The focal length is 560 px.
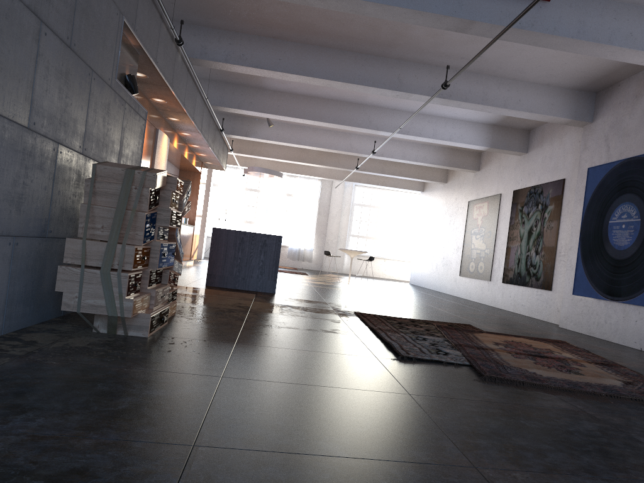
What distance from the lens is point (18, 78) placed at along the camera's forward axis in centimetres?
336

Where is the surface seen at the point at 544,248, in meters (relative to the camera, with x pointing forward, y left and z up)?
(10.85, -3.88, 0.10)

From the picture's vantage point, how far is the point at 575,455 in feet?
8.31

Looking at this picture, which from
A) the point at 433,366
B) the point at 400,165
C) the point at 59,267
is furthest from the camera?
the point at 400,165

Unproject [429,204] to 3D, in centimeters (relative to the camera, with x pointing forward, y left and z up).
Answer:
(1976, -296, 176)

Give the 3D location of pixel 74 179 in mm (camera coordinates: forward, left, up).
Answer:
(4456, 2170, 593)

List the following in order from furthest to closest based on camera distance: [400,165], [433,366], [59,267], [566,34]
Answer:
[400,165] > [566,34] > [433,366] > [59,267]

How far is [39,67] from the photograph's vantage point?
11.9 feet

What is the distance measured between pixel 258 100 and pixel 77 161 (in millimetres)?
7398

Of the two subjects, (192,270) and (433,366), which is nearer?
(433,366)

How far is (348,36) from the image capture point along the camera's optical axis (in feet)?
26.9

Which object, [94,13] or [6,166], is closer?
[6,166]

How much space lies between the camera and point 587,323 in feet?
28.6

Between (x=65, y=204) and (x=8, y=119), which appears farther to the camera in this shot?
(x=65, y=204)

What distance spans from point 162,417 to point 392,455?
97cm

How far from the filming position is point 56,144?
158 inches

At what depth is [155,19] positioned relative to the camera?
248 inches

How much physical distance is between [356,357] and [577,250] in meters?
6.28

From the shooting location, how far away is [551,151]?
11.1 meters

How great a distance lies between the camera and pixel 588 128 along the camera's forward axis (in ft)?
30.8

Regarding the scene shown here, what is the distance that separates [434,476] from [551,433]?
3.50 feet

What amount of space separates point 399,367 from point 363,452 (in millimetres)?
1907

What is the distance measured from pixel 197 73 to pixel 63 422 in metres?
9.96
